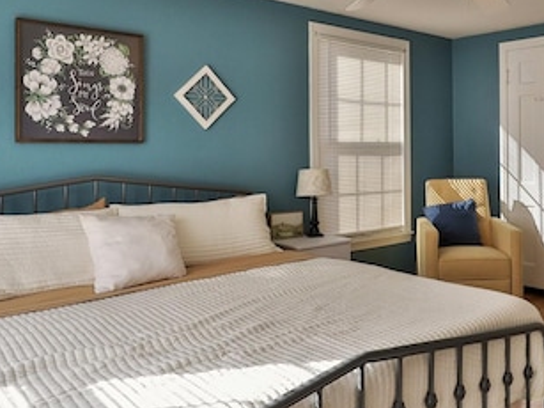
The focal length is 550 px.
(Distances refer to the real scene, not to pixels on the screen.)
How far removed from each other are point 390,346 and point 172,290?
122cm

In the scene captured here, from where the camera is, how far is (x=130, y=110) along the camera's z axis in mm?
3572

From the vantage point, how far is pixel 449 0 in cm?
378

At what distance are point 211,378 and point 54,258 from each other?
1382mm

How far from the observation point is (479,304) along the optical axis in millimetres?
2244

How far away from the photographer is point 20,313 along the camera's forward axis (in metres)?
2.49

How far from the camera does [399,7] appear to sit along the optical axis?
13.3 feet

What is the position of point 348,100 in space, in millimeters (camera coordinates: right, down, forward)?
(635, -860, 4490)

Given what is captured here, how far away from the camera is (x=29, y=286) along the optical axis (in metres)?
2.71

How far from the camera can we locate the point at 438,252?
412cm

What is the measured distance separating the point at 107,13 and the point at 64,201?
1126 millimetres

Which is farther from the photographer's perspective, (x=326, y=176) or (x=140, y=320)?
(x=326, y=176)

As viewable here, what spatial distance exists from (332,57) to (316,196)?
1.16 m

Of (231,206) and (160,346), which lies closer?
(160,346)

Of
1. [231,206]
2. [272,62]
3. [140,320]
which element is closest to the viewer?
[140,320]

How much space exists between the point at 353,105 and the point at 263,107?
2.82 ft

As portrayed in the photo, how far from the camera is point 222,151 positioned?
3953 millimetres

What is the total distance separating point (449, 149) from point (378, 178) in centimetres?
106

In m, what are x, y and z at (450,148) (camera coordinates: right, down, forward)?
(1.80, -0.56, 5.32)

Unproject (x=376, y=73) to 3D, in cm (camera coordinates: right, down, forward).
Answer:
(91, -113, 463)

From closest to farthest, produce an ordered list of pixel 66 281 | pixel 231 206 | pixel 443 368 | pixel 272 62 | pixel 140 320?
pixel 443 368 → pixel 140 320 → pixel 66 281 → pixel 231 206 → pixel 272 62

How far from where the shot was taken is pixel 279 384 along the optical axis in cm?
163

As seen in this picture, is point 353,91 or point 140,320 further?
point 353,91
